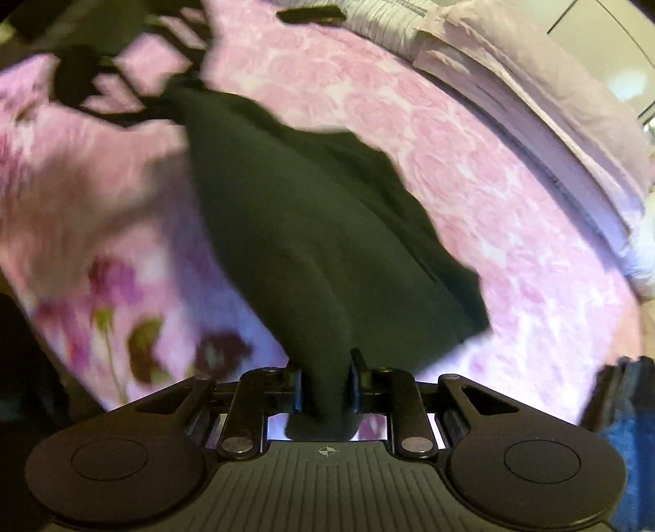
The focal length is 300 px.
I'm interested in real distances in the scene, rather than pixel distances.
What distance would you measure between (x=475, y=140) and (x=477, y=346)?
1.448 ft

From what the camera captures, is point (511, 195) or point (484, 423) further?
point (511, 195)

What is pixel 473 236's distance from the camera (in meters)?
0.402

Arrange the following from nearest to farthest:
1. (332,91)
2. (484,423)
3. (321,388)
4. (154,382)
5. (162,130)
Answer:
(484,423), (321,388), (154,382), (162,130), (332,91)

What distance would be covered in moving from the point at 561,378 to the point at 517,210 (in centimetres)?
31.2

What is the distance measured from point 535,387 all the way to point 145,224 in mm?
520

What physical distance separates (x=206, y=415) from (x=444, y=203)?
42.3 cm

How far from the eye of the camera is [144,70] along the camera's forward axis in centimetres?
34.6

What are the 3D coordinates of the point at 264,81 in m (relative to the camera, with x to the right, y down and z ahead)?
(-0.092, -0.325, 0.404)

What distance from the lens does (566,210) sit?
22.57 inches

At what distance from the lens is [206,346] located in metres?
0.238

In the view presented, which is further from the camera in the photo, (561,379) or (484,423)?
(561,379)

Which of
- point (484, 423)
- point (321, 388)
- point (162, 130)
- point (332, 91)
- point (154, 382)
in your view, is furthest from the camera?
point (332, 91)

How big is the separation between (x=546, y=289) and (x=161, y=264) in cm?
55.7

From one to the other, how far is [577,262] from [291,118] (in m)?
0.641

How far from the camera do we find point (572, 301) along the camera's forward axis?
0.443 meters

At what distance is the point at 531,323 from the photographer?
38.1 cm

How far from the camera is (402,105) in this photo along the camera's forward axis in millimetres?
487

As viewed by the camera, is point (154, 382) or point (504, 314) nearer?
point (154, 382)

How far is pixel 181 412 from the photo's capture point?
67mm

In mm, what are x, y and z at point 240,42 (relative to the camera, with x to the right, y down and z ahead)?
(-161, -475, 445)

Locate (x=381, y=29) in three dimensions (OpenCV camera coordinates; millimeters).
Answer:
(145, -626, 543)

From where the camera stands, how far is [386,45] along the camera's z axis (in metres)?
0.571
